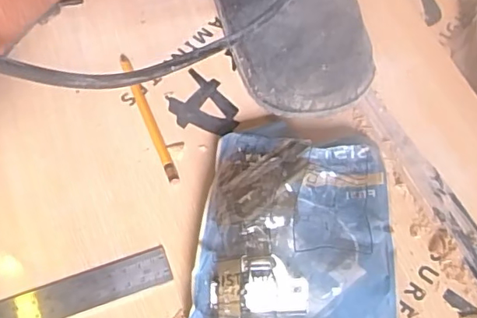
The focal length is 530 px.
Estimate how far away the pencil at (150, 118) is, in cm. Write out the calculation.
Opposite edges: (122, 54), (175, 182)
Actual size parallel to the image plane ≈ 10.6 cm
Size in pixels = √((175 − 122)² + (182 − 54)²) = 139 px
Distance from the camera = focal length × actual size / size in pixels = 530 × 10.6 / 139 = 40.4 cm
